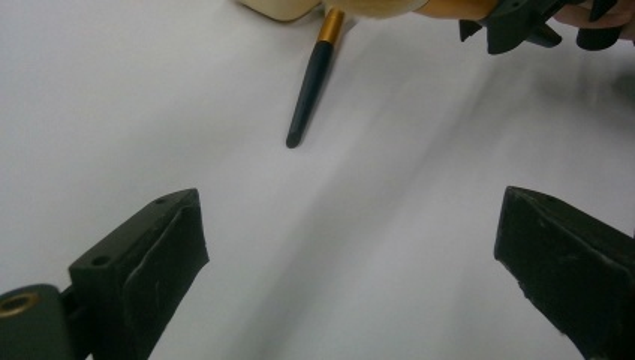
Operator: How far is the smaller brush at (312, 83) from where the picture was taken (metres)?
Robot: 0.234 metres
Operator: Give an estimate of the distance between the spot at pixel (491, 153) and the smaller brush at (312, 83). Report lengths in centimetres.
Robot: 13.8 centimetres
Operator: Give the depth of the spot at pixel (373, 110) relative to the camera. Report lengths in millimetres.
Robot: 242 millimetres
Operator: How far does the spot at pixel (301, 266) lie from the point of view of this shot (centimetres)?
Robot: 17.2 centimetres
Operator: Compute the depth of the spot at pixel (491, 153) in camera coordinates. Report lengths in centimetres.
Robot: 23.2 centimetres
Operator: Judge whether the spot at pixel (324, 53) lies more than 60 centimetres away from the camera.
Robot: no
